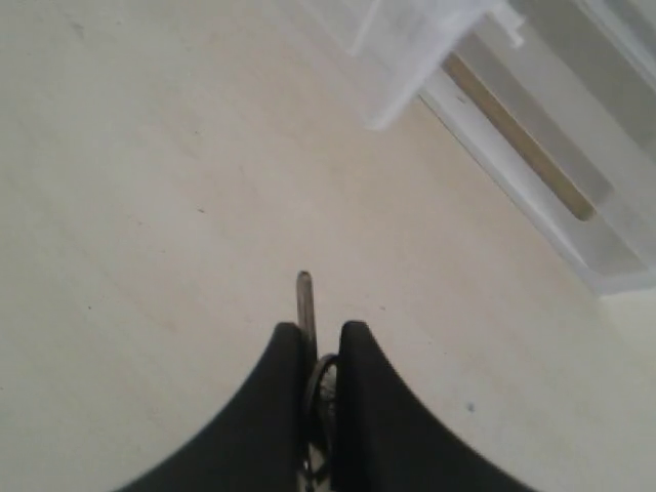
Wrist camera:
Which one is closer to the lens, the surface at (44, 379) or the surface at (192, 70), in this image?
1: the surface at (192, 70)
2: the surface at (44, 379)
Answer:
2
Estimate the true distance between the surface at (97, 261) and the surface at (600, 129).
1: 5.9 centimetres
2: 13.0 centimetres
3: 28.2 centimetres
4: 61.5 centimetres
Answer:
3
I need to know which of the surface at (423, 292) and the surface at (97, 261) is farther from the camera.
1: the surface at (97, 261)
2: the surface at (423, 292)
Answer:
2
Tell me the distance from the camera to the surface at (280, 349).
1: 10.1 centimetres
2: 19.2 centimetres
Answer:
1
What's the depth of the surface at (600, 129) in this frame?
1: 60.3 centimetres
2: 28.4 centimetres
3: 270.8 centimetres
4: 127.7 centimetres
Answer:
2
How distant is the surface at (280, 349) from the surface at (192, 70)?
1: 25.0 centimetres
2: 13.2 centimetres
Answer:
1
